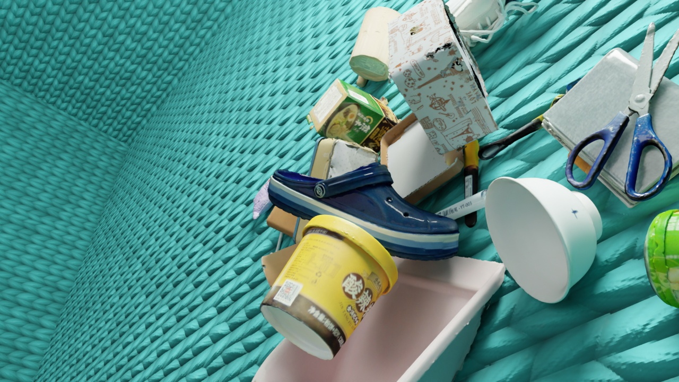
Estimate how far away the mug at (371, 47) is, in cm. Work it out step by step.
Edges: (378, 6), (364, 86)
Physical size across the line of sight: about 15.1 cm
Size in the image = sqrt((378 - 364)^2 + (86 - 6)^2) = 81 px
Focal length: about 490 px
Depth = focal length * physical size / size in the image = 490 * 15.1 / 81 = 91.3 cm
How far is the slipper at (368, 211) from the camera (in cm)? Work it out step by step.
Edges: (276, 170), (459, 244)
Physical size across the line of sight: about 23.6 cm
Size in the image = sqrt((459 - 276)^2 + (244 - 170)^2) = 197 px
Depth = focal length * physical size / size in the image = 490 * 23.6 / 197 = 58.7 cm
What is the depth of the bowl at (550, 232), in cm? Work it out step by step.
Edges: (545, 178), (545, 302)
Physical size across the line of sight: about 11.1 cm
Size in the image = 302 - 178 = 124 px
Depth = focal length * physical size / size in the image = 490 * 11.1 / 124 = 43.9 cm
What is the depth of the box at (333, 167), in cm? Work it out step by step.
Edges: (376, 152), (292, 237)
Physical size across the line of sight: about 17.4 cm
Size in the image = sqrt((376 - 292)^2 + (237 - 152)^2) = 120 px
Depth = focal length * physical size / size in the image = 490 * 17.4 / 120 = 71.0 cm
